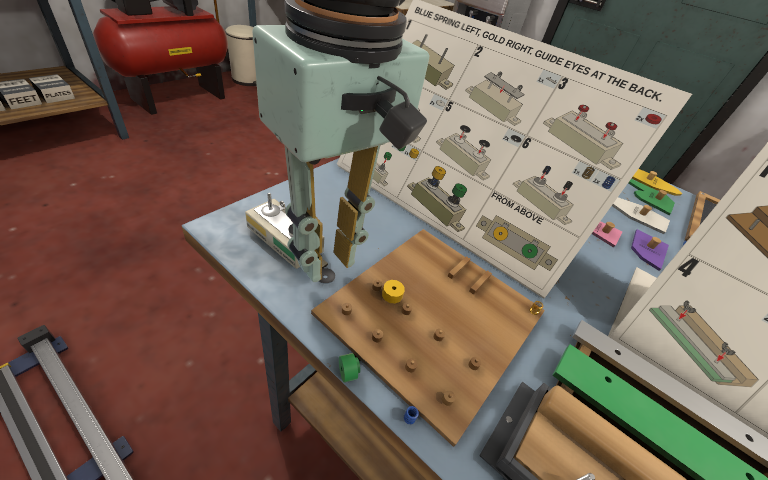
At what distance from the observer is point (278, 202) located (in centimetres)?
52.6

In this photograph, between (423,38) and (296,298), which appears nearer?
(296,298)

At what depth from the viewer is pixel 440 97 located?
571 mm

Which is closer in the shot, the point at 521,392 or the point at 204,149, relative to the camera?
the point at 521,392

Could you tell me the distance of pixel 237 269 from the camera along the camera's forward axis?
46.4 cm

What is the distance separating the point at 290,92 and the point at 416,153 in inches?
14.26

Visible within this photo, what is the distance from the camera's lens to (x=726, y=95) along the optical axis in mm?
1707

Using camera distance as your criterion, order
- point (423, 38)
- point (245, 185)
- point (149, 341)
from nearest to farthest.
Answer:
point (423, 38), point (149, 341), point (245, 185)

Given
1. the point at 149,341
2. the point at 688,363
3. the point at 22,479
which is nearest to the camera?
the point at 688,363

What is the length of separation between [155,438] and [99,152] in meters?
1.644

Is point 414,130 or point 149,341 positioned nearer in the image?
point 414,130

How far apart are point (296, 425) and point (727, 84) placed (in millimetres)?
2369

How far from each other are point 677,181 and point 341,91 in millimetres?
2429

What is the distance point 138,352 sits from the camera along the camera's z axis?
1209 mm

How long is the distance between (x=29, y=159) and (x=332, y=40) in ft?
7.802

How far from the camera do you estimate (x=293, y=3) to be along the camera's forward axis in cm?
24.8

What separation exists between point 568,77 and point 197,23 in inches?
100.31

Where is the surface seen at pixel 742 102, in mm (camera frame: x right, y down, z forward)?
(1706, -654, 1708)

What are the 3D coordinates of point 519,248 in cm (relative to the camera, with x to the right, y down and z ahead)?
(19.7, 1.2, 52.1)

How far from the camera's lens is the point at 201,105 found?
250.1 centimetres

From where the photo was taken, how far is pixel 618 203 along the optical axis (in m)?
0.729

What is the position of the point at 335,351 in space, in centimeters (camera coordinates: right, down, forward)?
(-5.4, 12.5, 40.3)

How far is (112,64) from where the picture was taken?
6.771 ft
